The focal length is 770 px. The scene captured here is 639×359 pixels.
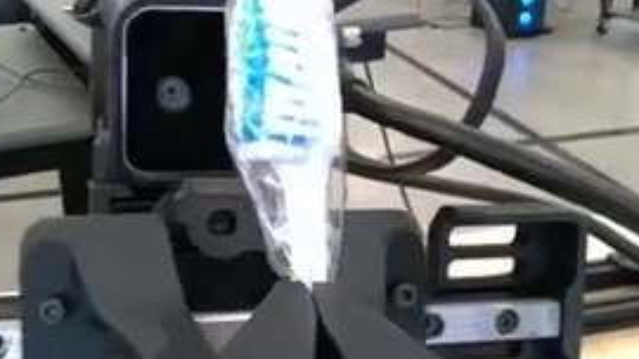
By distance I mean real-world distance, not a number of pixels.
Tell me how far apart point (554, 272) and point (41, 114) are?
786mm

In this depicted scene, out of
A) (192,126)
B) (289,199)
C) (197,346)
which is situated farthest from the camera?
(192,126)

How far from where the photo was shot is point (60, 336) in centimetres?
14.7

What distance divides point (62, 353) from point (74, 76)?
0.925m

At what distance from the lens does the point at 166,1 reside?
0.568 feet

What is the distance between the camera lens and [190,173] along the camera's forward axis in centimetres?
18.9

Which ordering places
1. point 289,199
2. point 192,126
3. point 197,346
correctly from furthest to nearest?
point 192,126 > point 197,346 > point 289,199

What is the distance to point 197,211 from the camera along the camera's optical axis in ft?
0.571

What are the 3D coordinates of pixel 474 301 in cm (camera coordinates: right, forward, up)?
(3.7, 19.2, -3.0)

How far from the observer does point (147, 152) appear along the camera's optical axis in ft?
0.604

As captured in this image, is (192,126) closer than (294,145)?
No

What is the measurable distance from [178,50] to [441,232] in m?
0.078

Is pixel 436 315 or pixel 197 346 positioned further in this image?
pixel 436 315

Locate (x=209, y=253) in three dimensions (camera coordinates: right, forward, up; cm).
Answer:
(-2.6, 17.6, -1.7)

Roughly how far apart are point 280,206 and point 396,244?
65 mm

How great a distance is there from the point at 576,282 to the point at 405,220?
0.174 ft

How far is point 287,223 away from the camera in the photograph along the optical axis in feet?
0.358

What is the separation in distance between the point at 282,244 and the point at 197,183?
0.077m

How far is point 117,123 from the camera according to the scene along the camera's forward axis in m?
0.180

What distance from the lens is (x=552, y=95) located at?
13.380ft

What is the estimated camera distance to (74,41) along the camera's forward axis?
91.2 centimetres

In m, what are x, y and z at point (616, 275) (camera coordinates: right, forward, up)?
(0.252, 0.687, -0.082)
